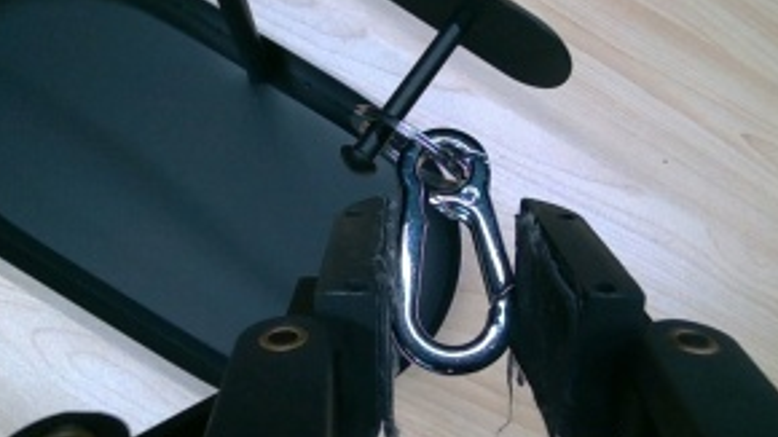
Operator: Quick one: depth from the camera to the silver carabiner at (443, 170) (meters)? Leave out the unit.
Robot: 0.095
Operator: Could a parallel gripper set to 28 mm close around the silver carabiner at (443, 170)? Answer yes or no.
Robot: Yes
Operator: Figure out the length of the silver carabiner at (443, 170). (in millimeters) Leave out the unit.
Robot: 39
